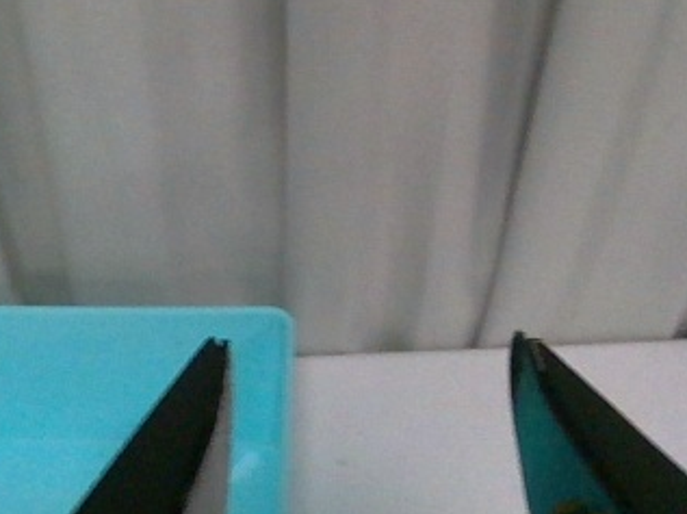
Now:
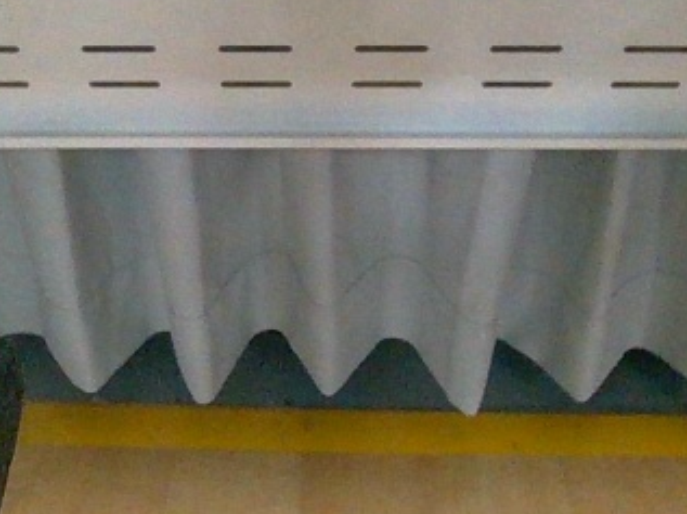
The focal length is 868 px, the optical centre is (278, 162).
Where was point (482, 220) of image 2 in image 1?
hidden
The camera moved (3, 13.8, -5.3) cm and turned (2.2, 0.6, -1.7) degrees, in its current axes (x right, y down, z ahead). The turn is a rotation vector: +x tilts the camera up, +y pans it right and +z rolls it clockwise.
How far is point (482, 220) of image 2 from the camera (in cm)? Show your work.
Same point in image 1: hidden, so can't triangulate
Estimated depth ~ 66.2 cm
